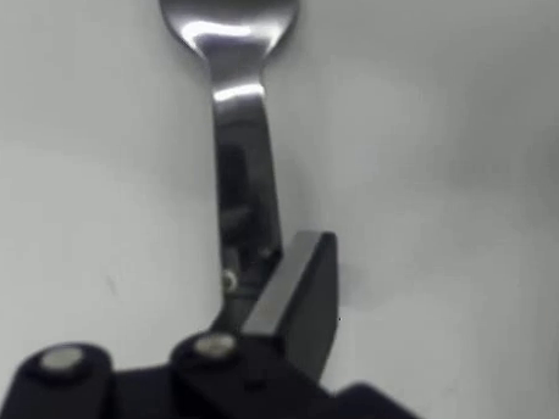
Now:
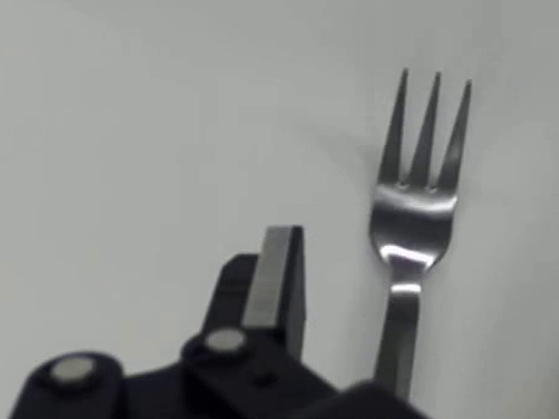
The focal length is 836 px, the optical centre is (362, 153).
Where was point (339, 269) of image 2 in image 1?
[125, 77]
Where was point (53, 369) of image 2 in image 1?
on the gripper
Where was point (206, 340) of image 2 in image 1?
on the gripper
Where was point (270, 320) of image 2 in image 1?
on the gripper
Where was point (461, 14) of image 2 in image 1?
out of view
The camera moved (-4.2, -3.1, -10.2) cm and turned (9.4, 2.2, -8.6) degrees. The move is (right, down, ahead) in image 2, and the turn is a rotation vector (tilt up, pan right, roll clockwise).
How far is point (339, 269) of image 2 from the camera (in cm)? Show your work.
In image 1: (125, 77)
Lens distortion: small
With the camera's turn undone = (125, 77) rotated by (-9.4, -2.2, 8.6) degrees = (95, 177)
Disparity in x = 95 - 339 = -244 px
Pixels from centre = 95 - 362 = -267 px
Depth = (focal length · move right - pixels from centre · move ahead) / disparity = (836 · (-4.2) - (-267) · (-10.2)) / (-244) = (-3511.2 - 2723.4) / (-244) = -6234.6 / (-244) = 25.6 cm
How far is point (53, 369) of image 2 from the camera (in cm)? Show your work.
In image 1: it moves with the camera, so can't triangulate
Depth by eye ≈ 10.7 cm
